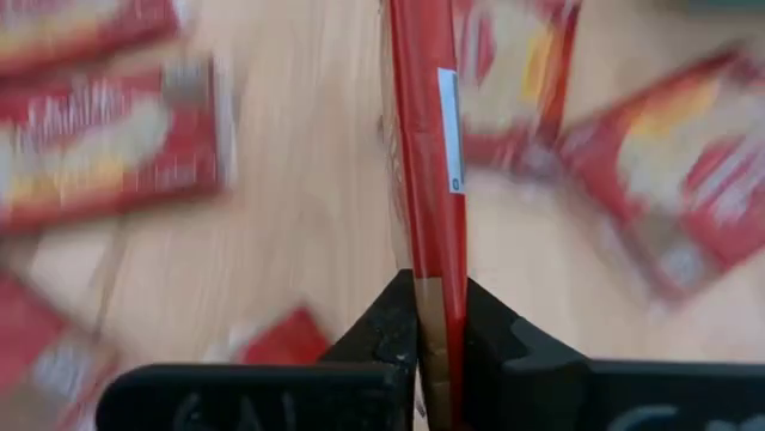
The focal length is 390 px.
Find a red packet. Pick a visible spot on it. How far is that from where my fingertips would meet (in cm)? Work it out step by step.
Where the fingertips would meet: pixel (422, 283), depth ~ 10.9 cm
Red packet: pixel (662, 157), depth ~ 21.0 cm
Ahead = object depth - fingertip depth = 21.0 - 10.9 = 10.1 cm
Right of the fingertips ~ 14.2 cm
Down from the fingertips ~ -5.1 cm
Straight-line distance = sqrt(ahead**2 + right**2 + down**2) = sqrt(10.1**2 + 14.2**2 + (-5.1)**2) = 18.2 cm
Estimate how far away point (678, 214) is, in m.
0.198
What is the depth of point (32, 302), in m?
0.185
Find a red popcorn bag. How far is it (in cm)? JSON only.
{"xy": [117, 138], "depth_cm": 21.4}
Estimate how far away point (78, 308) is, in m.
0.192
